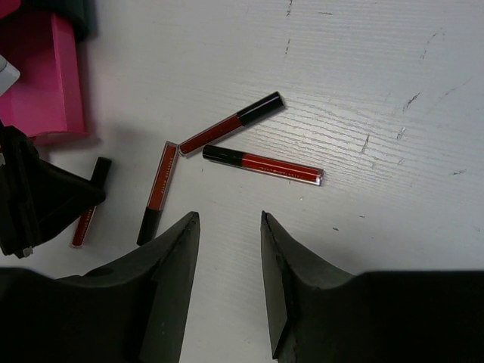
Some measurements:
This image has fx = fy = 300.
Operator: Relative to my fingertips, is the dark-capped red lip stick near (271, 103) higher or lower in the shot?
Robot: Higher
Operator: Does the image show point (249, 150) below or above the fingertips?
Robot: Above
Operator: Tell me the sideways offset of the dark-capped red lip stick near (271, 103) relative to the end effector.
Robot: Right: 2.9 cm
